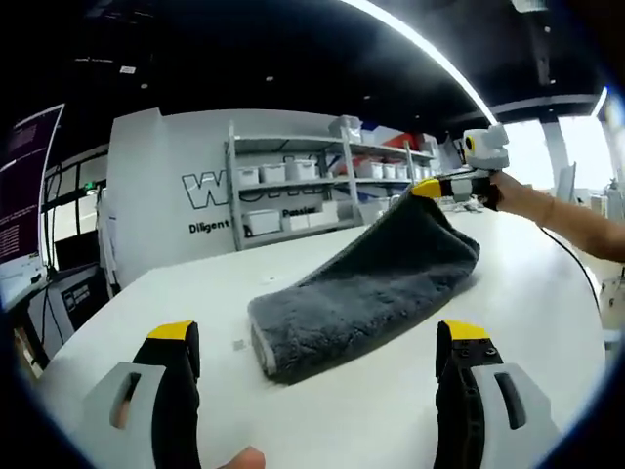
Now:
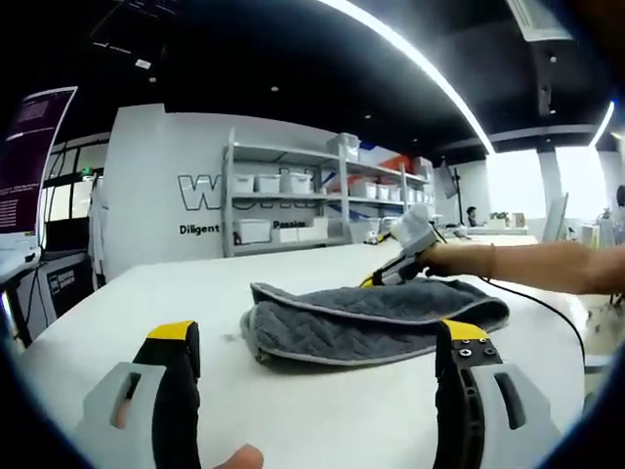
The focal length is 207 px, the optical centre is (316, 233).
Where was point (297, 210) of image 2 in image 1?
[305, 196]
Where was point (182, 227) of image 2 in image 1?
[191, 226]
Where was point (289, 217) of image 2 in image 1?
[298, 204]
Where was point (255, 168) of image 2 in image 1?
[259, 159]
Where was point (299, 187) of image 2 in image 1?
[305, 173]
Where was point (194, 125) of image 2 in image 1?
[192, 124]
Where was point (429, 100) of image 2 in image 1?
[427, 75]
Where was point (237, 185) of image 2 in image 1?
[242, 178]
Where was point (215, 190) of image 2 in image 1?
[220, 185]
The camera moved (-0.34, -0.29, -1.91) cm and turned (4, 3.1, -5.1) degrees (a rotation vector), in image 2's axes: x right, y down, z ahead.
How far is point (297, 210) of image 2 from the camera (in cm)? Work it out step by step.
Same point in image 1: (305, 196)
Lens distortion: small
Without the rotation = (305, 196) rotated by (-4, -3.1, 5.1) degrees = (297, 209)
Shift in y = 209 - 210 = -1 px, too small to triangulate
Estimated depth ~ 308.5 cm
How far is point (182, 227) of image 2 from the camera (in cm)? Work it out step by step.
Same point in image 1: (191, 226)
Lens distortion: too large to triangulate
Estimated depth ~ 219.3 cm
